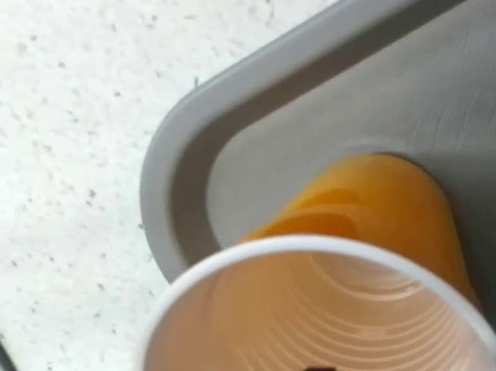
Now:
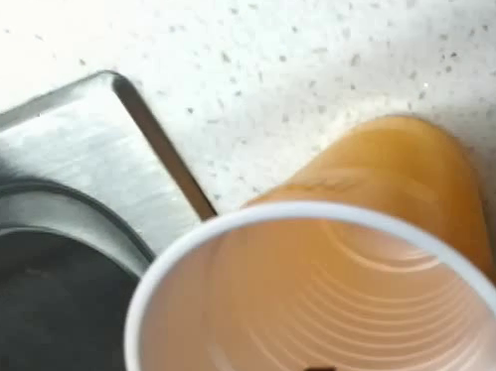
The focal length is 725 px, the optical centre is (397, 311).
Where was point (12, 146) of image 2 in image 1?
out of view
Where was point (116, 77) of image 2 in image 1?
out of view
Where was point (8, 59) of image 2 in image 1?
out of view
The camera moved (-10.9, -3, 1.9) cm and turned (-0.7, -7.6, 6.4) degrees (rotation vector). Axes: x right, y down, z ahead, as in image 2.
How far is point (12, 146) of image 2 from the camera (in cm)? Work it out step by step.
Match in image 1: out of view, so can't triangulate
Estimated depth: about 26.9 cm
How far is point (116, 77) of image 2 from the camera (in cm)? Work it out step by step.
Match in image 1: out of view, so can't triangulate
Estimated depth: about 25.2 cm
